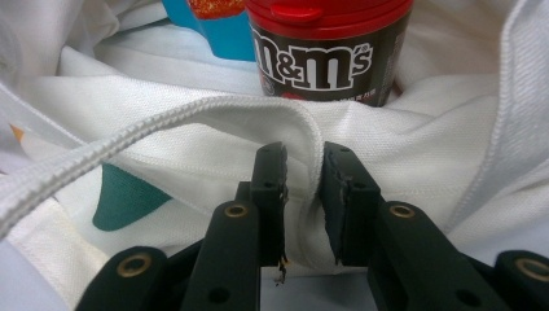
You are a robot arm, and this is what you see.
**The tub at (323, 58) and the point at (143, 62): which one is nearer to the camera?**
The tub at (323, 58).

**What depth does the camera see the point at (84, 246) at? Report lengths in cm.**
12.0 cm.

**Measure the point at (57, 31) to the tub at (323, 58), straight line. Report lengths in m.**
0.153 m.

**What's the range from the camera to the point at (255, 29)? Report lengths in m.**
0.105 m.

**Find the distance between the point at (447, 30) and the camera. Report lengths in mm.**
153 mm.

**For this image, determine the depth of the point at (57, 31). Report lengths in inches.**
6.1 in.

